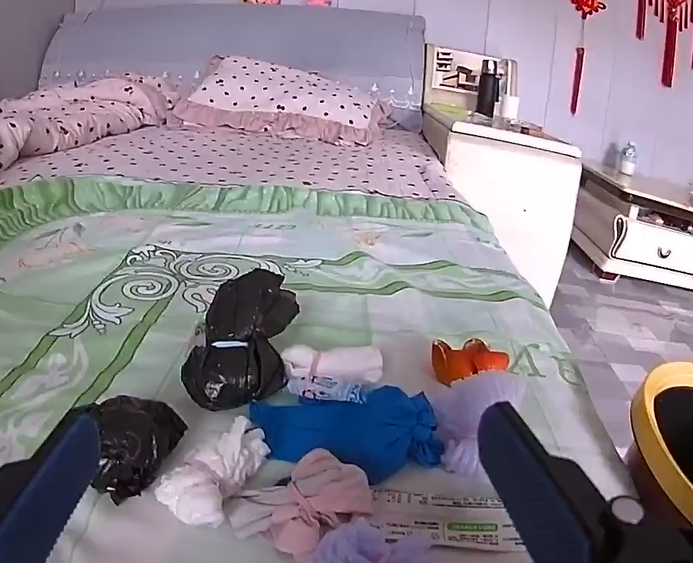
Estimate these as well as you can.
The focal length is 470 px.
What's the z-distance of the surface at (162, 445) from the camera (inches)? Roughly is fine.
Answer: 10 inches.
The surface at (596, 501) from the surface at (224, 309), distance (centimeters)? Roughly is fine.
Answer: 33 centimeters.
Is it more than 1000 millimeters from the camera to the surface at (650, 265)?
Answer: Yes.
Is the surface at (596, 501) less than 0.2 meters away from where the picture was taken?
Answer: Yes.
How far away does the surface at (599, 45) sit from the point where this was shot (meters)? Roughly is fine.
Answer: 2.14 meters.
